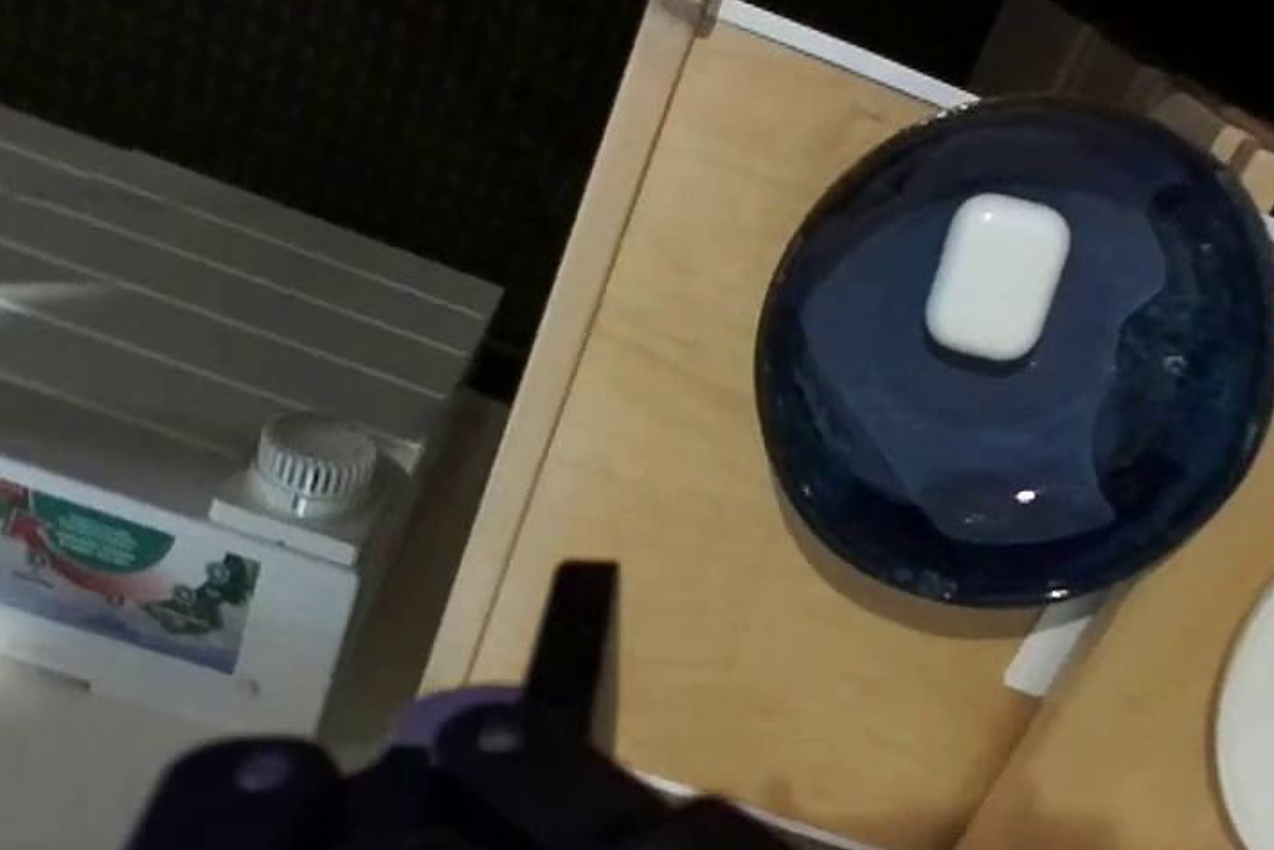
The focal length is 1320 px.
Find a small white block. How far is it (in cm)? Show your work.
Position in the image: (999, 280)
Endpoints: (974, 355), (1020, 198)
Apparent span = sqrt((1020 - 974)^2 + (355 - 198)^2) = 164 px
Physical span: about 6.2 cm
Depth = focal length * physical span / apparent span = 1320 * 6.2 / 164 = 49.9 cm
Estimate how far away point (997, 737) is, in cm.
61.8
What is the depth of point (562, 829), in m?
0.100
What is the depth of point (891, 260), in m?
0.496
